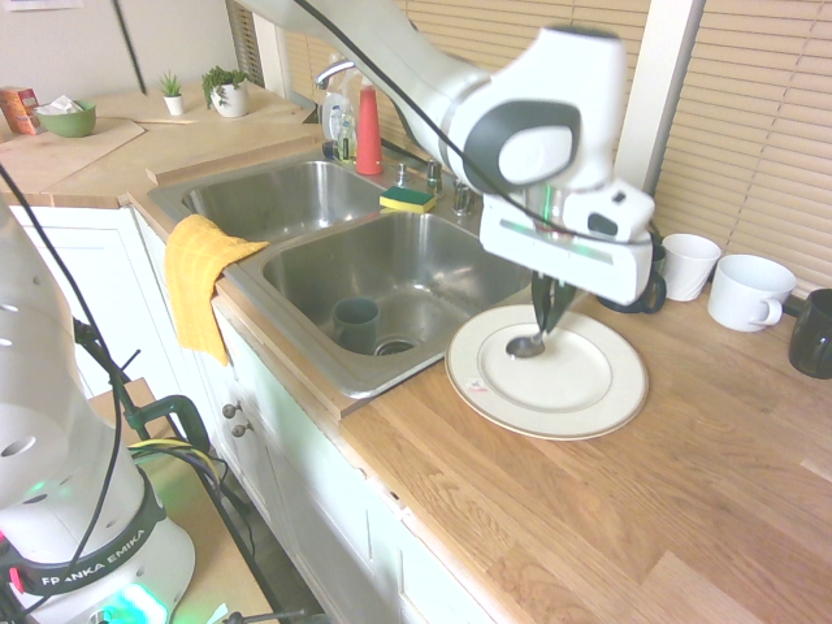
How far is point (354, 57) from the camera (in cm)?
45.1
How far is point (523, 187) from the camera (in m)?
0.445
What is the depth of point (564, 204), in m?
0.498
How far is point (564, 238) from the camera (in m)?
0.536
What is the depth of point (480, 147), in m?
0.419
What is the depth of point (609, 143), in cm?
47.1
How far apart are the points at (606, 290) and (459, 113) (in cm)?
24.4
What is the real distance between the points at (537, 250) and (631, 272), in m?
0.110
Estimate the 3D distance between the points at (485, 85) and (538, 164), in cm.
8.1
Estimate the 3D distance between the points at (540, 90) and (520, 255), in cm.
21.4
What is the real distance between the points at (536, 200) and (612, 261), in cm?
9.9
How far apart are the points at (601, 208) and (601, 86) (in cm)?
11.1
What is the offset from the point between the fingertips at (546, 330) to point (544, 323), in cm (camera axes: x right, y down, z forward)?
-0.8, -1.0, -2.0
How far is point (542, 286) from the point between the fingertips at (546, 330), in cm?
7.6
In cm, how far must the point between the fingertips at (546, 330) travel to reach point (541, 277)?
8.8
